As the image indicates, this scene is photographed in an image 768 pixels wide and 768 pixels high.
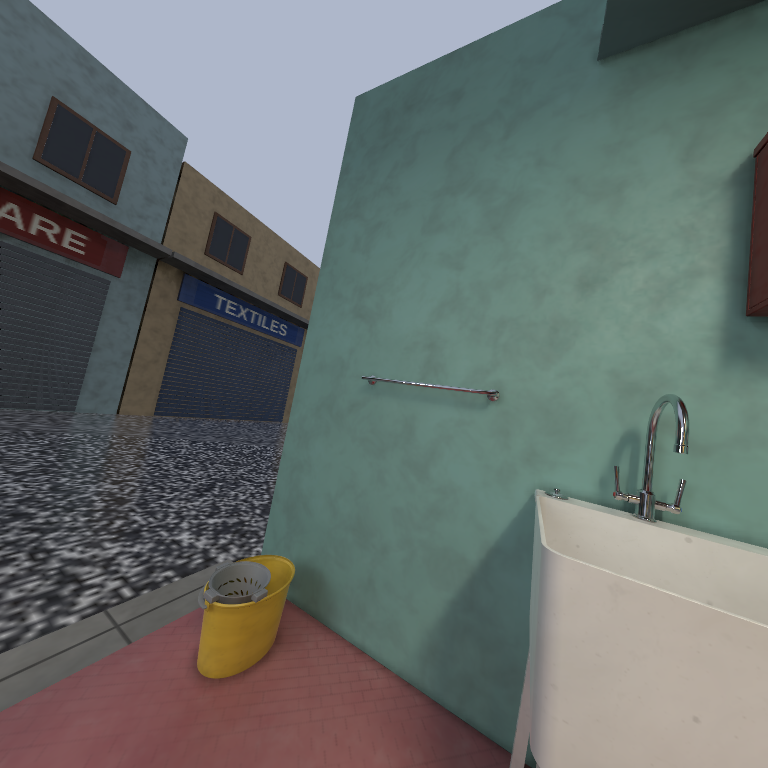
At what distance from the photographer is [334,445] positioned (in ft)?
4.696

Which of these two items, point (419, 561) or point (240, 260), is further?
point (240, 260)

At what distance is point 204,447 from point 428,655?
4226mm

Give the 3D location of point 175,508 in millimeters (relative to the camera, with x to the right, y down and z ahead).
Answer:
(-1623, 969, 2151)

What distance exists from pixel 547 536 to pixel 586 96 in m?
1.705

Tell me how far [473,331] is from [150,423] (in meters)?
6.351

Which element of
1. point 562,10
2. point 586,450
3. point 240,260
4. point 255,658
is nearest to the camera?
point 586,450

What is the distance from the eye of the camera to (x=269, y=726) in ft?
2.853

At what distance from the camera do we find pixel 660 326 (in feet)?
2.989

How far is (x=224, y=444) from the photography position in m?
4.592

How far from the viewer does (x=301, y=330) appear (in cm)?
941.0

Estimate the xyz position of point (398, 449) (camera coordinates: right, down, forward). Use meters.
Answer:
(0.066, 0.300, 1.265)

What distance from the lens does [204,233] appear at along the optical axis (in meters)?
6.543

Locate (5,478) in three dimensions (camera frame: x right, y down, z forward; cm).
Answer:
(-294.0, 73.4, 214.7)

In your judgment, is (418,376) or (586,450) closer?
(586,450)

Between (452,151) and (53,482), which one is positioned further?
(53,482)

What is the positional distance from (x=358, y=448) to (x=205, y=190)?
8.110 m

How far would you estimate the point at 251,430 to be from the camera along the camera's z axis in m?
6.498

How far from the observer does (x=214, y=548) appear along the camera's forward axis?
68.21 inches

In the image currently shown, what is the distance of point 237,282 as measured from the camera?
7.370m

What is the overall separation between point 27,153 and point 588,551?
26.542 ft

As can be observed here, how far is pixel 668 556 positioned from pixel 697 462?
30.3cm

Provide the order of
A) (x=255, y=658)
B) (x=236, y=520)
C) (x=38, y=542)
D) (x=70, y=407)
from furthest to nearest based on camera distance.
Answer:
(x=70, y=407)
(x=236, y=520)
(x=38, y=542)
(x=255, y=658)
